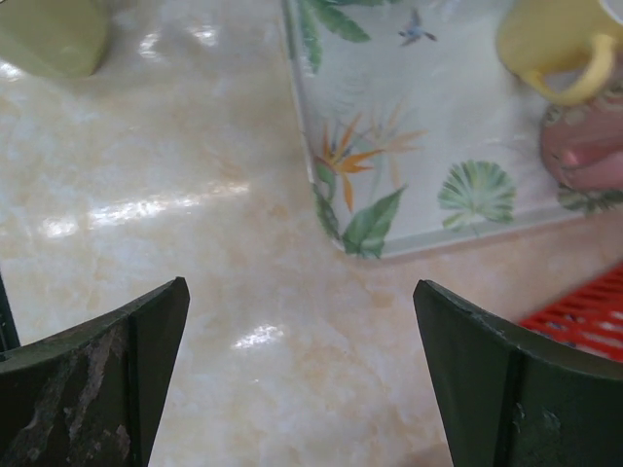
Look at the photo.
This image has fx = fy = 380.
Query: If objects in the photo were listed from top to bottom, which of the yellow-green mug at pixel [546, 36] or the pink mug at pixel [580, 135] would come earlier?
Result: The yellow-green mug
Query: One statement says the yellow-green mug at pixel [546, 36] is right of the image centre; another says it is left. Which should be rejected, the second or the first?
Result: The second
